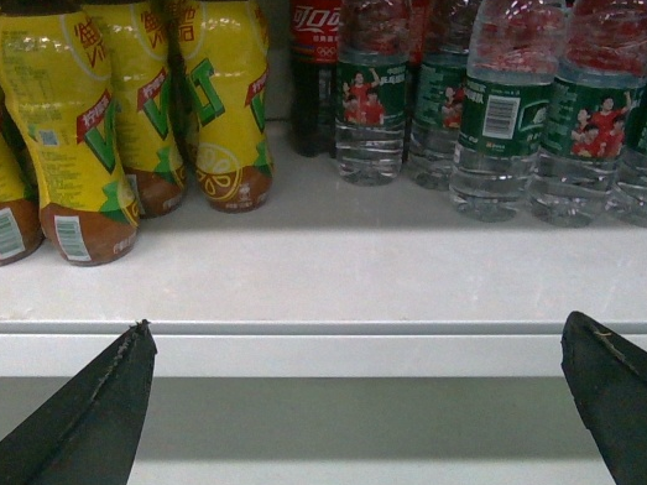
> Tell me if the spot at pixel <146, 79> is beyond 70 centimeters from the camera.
No
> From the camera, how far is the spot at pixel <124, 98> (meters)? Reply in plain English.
The spot at pixel <124, 98> appears at a camera distance of 0.360 meters.
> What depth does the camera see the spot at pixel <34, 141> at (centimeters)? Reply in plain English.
In camera coordinates, the spot at pixel <34, 141> has a depth of 30.5 centimeters.
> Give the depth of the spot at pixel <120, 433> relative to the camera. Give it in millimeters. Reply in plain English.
The depth of the spot at pixel <120, 433> is 84 millimeters.
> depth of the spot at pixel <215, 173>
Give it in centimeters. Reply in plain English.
From the lens, the spot at pixel <215, 173> is about 40.3 centimeters away.
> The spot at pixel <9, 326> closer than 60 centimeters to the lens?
Yes
